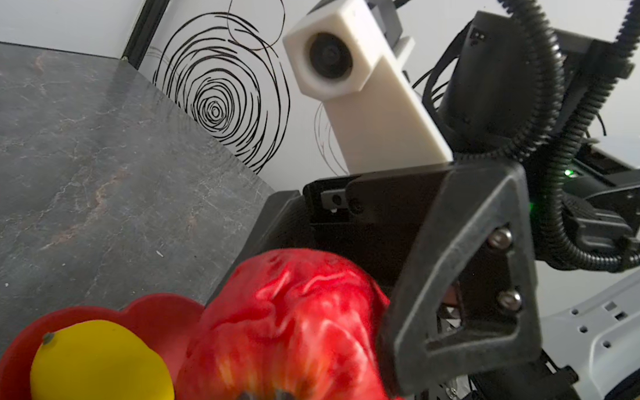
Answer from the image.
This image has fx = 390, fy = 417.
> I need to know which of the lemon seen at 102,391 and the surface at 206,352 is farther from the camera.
the lemon seen at 102,391
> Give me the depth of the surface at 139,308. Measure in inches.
10.4 in
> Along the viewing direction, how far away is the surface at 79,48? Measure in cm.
65.8 cm
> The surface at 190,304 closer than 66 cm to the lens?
yes
